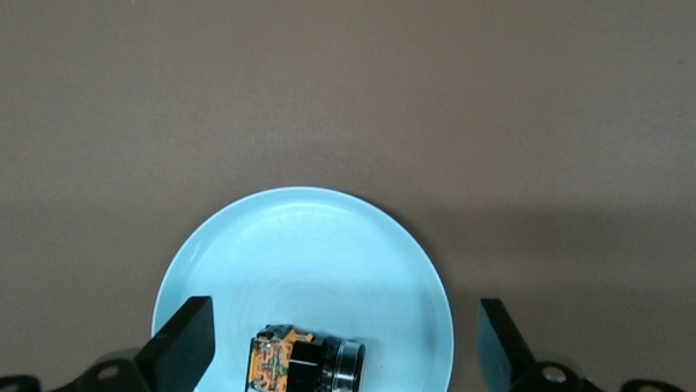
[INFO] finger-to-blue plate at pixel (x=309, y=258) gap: 5.0 inches
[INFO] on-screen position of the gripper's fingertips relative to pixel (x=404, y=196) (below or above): below
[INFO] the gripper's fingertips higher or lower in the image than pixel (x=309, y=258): lower
